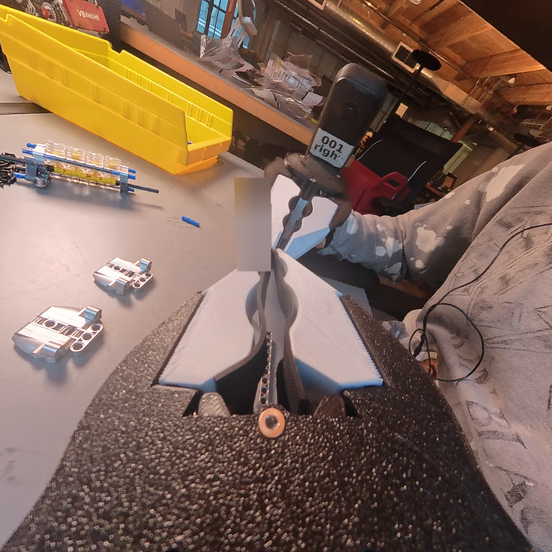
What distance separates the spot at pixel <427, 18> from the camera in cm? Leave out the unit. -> 461.2
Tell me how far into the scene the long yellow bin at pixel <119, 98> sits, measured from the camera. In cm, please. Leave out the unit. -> 33.6
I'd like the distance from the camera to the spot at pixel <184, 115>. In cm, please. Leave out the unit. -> 32.9
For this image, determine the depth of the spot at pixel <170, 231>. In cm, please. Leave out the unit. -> 29.1
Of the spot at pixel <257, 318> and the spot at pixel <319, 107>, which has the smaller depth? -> spot at pixel <257, 318>
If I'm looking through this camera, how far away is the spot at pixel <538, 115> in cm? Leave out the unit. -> 466.8
